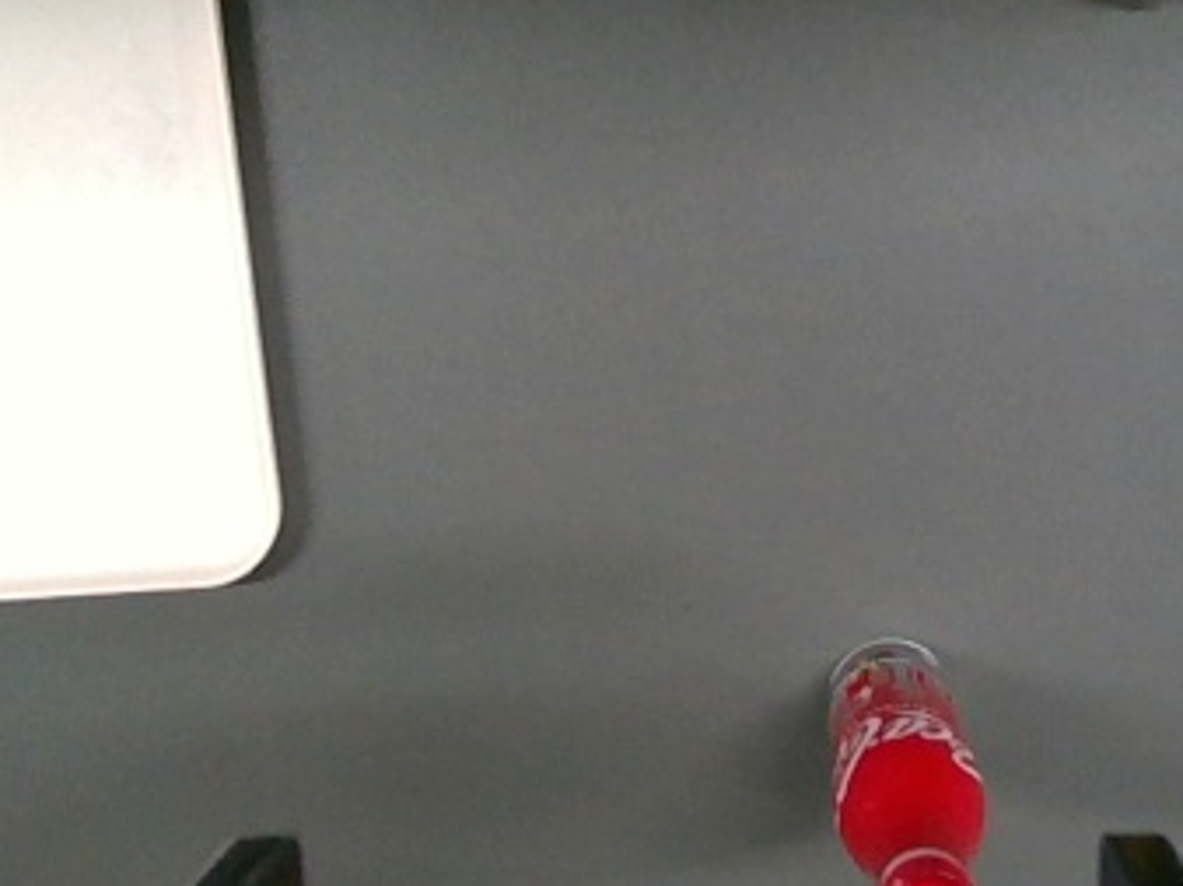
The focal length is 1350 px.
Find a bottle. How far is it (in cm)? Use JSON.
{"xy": [904, 803], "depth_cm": 42.7}
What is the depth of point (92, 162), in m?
0.542
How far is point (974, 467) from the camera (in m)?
0.552
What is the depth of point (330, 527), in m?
0.561
